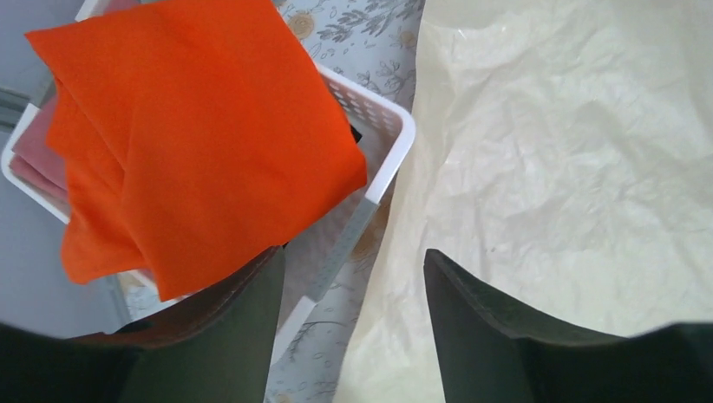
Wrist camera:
### How far is the spot at pixel (646, 237) to the white basket @ (387, 112)? Answer in a sentence.
I'd say 22.9cm.

### From where this photo was taken, how far away is the spot at pixel (45, 296)? Answer in a sentence.
It's roughly 35.9cm from the lens.

### Give a pixel on the bright orange-red cloth, and its distance along the optical axis in cm.
(191, 126), 25.5cm

